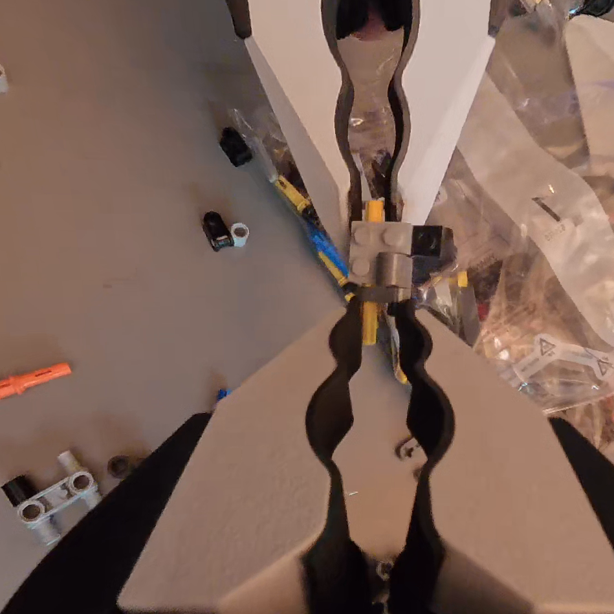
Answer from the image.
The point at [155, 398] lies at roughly 20.7 centimeters from the camera.
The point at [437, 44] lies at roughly 13.6 centimeters from the camera.
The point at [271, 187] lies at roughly 25.2 centimeters from the camera.
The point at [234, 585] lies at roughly 6.4 centimeters from the camera.
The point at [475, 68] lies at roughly 13.6 centimeters from the camera.
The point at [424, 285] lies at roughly 23.1 centimeters from the camera.
